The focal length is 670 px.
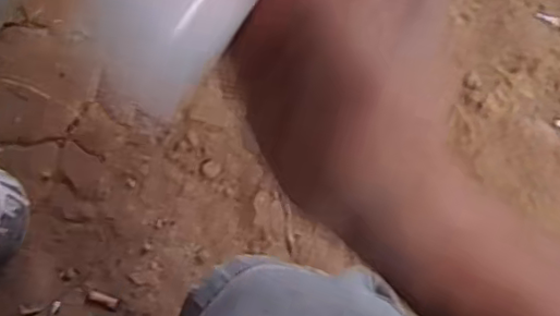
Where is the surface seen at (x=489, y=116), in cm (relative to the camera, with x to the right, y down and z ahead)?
(24.3, -4.9, 83.3)

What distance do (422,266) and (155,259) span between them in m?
0.557

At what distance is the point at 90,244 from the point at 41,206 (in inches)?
2.77

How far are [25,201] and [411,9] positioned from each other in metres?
0.605

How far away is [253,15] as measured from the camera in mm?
194

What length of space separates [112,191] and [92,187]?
24mm

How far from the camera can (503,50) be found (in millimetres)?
853

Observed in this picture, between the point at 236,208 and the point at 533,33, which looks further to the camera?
the point at 533,33

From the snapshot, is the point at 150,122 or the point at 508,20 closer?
the point at 150,122

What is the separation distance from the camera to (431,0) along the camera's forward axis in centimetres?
21.5

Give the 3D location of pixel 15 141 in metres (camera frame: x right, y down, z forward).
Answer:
(-0.302, -0.020, 0.739)

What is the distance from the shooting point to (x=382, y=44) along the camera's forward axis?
0.193 metres

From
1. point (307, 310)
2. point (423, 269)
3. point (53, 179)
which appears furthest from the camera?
point (53, 179)

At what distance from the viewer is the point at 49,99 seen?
0.748 m

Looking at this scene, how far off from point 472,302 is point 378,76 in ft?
0.377

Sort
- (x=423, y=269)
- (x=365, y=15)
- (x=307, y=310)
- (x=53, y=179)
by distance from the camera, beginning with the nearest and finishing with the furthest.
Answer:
(x=365, y=15)
(x=423, y=269)
(x=307, y=310)
(x=53, y=179)

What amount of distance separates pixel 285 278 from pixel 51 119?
1.531ft

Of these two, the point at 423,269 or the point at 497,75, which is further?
the point at 497,75

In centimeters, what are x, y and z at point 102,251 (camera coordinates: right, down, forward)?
(-20.3, 10.7, 74.9)

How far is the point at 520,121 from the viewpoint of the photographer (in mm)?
843

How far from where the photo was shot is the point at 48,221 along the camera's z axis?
733 mm

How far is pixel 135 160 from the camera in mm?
758

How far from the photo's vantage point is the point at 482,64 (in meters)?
0.842
